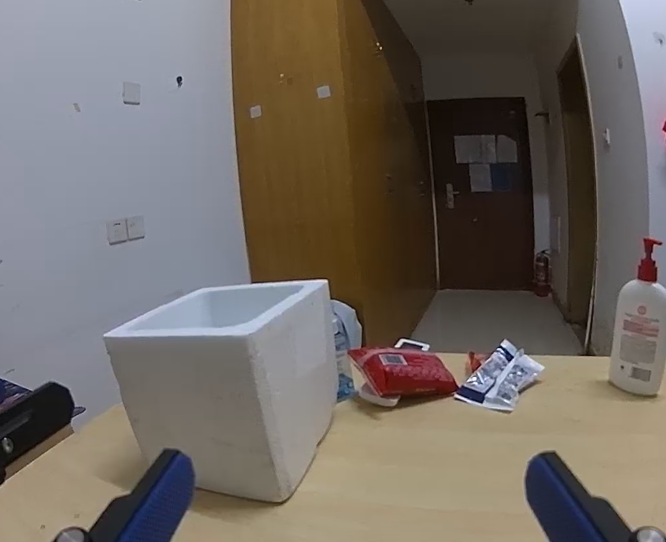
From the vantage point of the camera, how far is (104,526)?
6.3 centimetres

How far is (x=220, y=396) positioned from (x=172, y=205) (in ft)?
4.640

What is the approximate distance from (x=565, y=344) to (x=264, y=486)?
2.668m

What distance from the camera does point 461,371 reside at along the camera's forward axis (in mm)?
539

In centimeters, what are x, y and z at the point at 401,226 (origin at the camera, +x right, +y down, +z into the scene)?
(45.1, -30.3, 265.5)

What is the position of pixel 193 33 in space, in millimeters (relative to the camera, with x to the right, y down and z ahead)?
(-670, -1159, 1586)

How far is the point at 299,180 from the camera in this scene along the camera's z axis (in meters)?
1.864

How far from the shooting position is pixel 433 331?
115.32 inches

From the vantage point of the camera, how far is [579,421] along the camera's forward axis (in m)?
0.363

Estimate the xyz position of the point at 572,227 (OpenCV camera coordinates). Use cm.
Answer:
(180.8, -40.1, 266.0)

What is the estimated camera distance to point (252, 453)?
300 millimetres

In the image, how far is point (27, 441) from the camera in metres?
0.106

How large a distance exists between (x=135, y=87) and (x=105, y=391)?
1.136m

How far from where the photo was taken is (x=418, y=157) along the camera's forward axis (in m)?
3.429

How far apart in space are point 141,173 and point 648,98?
2.001 metres

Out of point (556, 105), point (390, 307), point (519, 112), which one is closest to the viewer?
point (390, 307)

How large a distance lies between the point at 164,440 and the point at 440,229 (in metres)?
4.054

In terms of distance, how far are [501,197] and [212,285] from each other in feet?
10.449

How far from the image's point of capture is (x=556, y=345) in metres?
2.397

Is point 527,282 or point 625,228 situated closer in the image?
point 625,228

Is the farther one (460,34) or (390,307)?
(460,34)

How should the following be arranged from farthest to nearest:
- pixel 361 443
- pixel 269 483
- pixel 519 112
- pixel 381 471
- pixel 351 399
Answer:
pixel 519 112 > pixel 351 399 > pixel 361 443 > pixel 381 471 > pixel 269 483

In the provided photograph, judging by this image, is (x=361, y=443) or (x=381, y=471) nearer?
(x=381, y=471)
